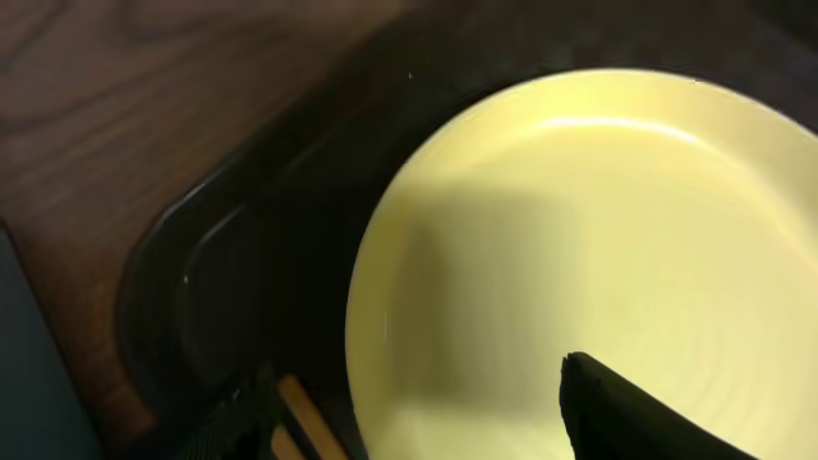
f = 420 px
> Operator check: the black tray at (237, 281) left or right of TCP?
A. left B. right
A
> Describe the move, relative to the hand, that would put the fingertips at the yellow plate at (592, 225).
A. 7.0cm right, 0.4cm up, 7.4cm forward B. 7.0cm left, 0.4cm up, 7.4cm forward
A
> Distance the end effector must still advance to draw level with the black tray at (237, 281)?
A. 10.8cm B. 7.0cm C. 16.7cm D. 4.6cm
B
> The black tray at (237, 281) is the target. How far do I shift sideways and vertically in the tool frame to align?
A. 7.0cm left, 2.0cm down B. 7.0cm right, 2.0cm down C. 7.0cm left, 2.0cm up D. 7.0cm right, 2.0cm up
A
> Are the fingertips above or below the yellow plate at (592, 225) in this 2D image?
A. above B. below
B
